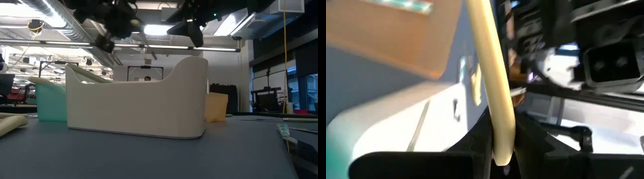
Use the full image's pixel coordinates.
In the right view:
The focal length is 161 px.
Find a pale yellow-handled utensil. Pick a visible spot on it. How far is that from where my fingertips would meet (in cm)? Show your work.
Where the fingertips would meet: at (501, 119), depth ~ 11.0 cm
Pale yellow-handled utensil: at (492, 85), depth ~ 8.5 cm
Forward = object depth - fingertip depth = 8.5 - 11.0 = -2.5 cm
Right of the fingertips ~ -0.7 cm
Down from the fingertips ~ -2.2 cm
Distance = sqrt(forward**2 + right**2 + down**2) = sqrt((-2.5)**2 + (-0.7)**2 + (-2.2)**2) = 3.4 cm
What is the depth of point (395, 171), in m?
0.037
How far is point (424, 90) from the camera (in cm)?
27.4
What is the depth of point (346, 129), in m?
0.184
